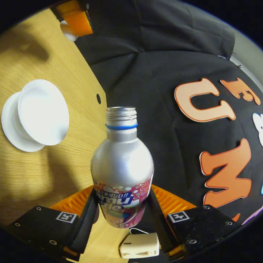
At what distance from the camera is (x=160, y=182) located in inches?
18.49

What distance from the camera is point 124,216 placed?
100 mm

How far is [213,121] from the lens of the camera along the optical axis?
0.472 meters

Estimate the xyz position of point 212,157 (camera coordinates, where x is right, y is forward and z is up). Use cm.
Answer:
(36.5, 42.4, -12.6)

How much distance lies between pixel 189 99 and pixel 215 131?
22.5 cm

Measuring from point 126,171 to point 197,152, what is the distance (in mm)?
479

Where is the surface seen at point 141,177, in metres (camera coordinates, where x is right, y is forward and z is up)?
(0.009, 0.091, -0.044)

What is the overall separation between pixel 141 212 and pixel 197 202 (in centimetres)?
46.2

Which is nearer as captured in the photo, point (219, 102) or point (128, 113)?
point (128, 113)

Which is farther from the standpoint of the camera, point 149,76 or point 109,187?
point 149,76

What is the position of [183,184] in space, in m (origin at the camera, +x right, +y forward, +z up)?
(0.235, 0.432, -0.259)

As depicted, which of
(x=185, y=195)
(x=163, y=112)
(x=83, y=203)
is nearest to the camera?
(x=83, y=203)

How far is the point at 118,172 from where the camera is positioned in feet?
0.282

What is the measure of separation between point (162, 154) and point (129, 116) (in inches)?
17.78

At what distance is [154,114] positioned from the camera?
1.862 feet

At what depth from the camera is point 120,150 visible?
92 millimetres

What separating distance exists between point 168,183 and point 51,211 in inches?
19.66

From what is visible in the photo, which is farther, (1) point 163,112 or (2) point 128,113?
(1) point 163,112

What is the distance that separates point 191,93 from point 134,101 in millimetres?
320

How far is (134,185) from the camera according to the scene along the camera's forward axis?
8.9 centimetres

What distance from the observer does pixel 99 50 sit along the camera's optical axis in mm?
486

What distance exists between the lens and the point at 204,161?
1.410 feet

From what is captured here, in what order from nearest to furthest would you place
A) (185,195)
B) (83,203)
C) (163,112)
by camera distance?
(83,203) < (185,195) < (163,112)
